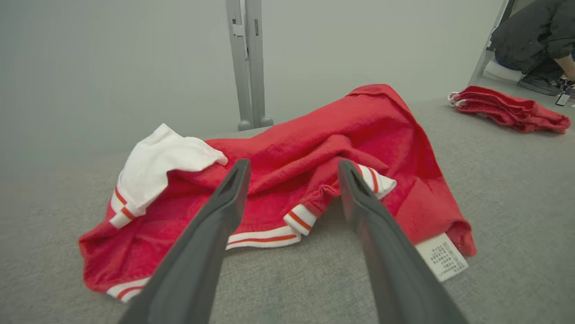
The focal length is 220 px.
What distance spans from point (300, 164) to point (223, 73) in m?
0.465

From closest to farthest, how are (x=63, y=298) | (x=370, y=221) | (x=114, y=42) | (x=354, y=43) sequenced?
(x=370, y=221) < (x=63, y=298) < (x=114, y=42) < (x=354, y=43)

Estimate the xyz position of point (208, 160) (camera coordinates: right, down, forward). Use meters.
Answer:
(-0.079, 0.006, 0.218)

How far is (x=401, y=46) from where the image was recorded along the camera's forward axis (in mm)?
722

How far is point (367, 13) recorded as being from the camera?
24.31 inches

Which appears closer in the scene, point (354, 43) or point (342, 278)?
point (342, 278)

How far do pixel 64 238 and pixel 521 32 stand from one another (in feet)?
8.868

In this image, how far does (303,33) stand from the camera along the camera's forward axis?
0.586m

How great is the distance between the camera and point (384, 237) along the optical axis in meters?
0.068

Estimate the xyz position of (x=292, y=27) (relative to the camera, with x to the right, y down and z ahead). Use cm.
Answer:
(1.4, -33.1, 56.5)

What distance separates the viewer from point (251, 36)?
0.544 meters

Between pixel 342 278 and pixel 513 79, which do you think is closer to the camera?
pixel 342 278

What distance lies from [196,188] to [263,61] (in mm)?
470

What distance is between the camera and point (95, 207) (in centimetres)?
21.3

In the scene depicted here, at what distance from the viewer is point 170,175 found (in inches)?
7.88

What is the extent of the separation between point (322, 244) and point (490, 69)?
2642 millimetres

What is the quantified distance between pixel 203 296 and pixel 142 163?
193mm

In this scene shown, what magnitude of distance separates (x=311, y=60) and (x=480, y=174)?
505mm

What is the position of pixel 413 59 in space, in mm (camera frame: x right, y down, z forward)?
(452, -340, 770)

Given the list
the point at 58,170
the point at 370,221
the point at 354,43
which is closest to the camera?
the point at 370,221

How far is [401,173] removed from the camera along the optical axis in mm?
210

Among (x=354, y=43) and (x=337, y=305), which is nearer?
(x=337, y=305)

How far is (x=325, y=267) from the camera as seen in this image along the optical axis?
167 millimetres
